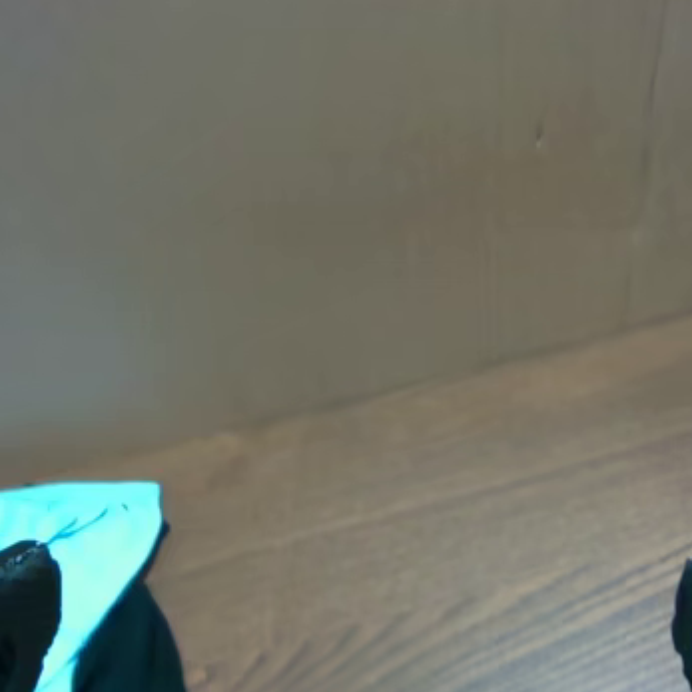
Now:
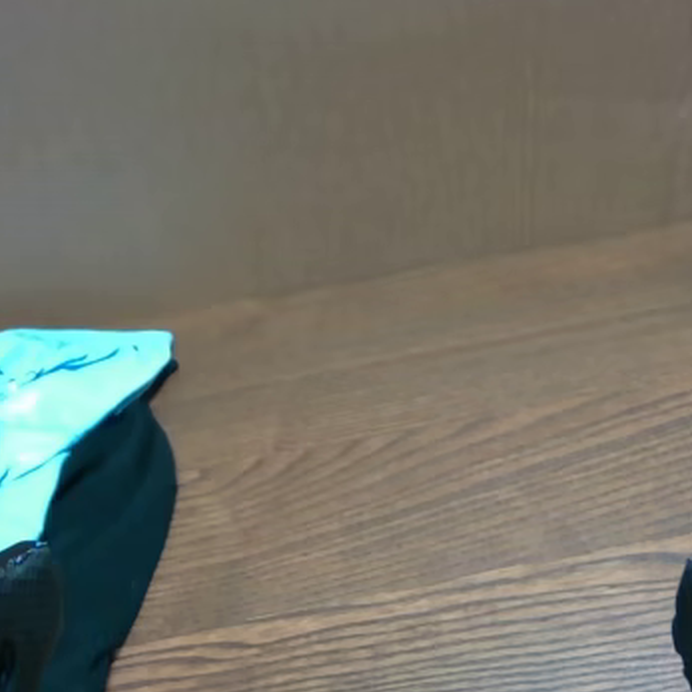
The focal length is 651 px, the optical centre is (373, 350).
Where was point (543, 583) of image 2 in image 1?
out of view
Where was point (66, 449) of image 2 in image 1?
[75, 656]
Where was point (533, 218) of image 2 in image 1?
[499, 338]
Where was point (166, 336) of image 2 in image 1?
[153, 488]
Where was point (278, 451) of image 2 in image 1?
[278, 643]
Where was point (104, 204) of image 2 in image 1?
[82, 363]
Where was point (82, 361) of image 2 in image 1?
[74, 527]
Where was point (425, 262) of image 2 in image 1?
[398, 383]
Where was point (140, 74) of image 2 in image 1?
[112, 250]
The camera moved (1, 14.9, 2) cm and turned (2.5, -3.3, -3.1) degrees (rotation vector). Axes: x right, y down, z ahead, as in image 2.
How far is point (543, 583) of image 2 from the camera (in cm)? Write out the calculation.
Match in image 1: out of view, so can't triangulate
Depth by eye: about 29.4 cm
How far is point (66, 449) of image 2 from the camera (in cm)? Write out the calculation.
Match in image 1: (75, 656)
Lens distortion: small
Without the rotation = (75, 656) rotated by (-2.5, 3.3, 3.1) degrees = (97, 667)
Disparity in y = 667 - 449 = 218 px
Pixels from centre = 667 - 350 = 317 px
Depth = (focal length * move down - pixels from centre * move ahead) / disparity = (651 * 14.9 - 317 * 2) / 218 = (9699.9 - 634) / 218 = 9065.9 / 218 = 41.6 cm
